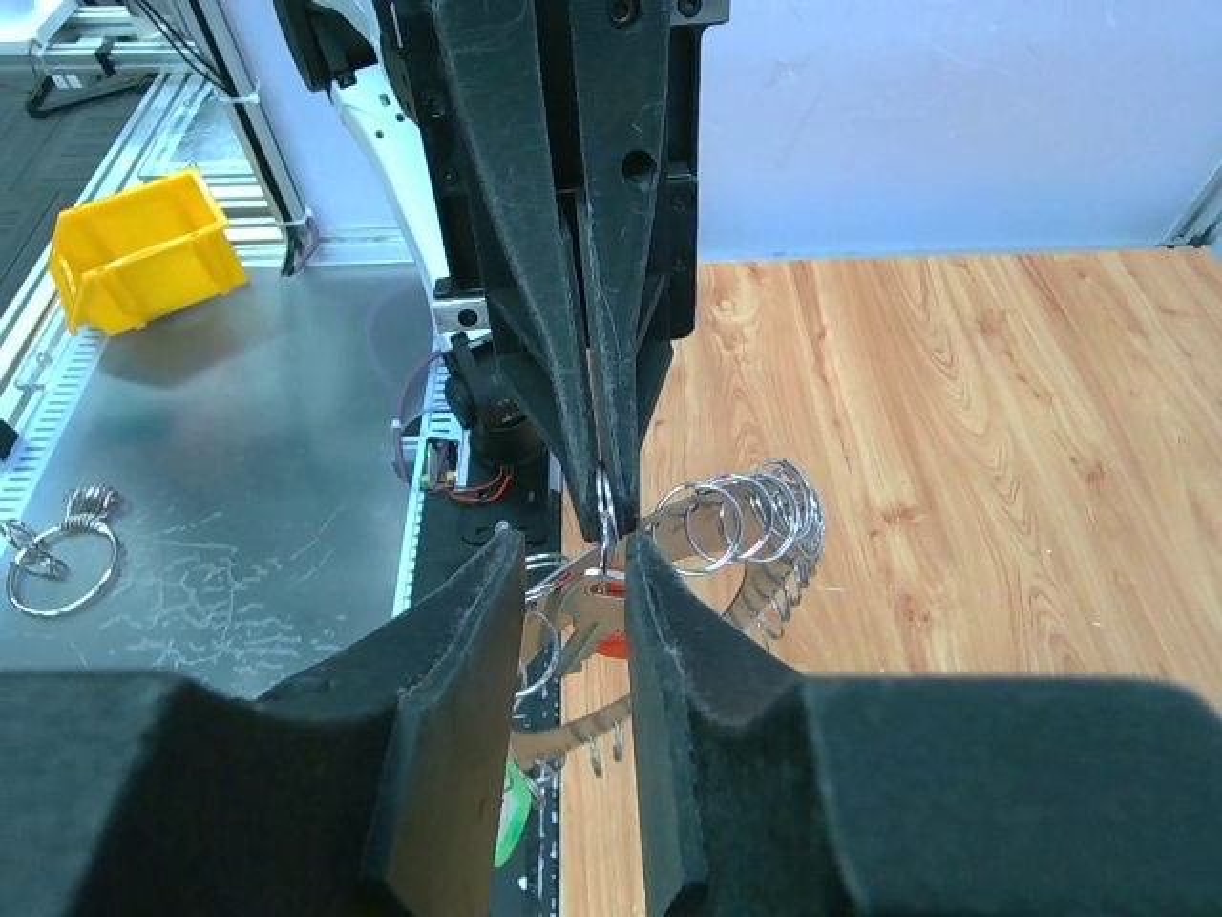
**Give me the width of the yellow bin, please.**
I'd put it at 17.7 centimeters.

**Tell me the distance between the camera and the yellow bin.**
Estimated at 71.1 centimeters.

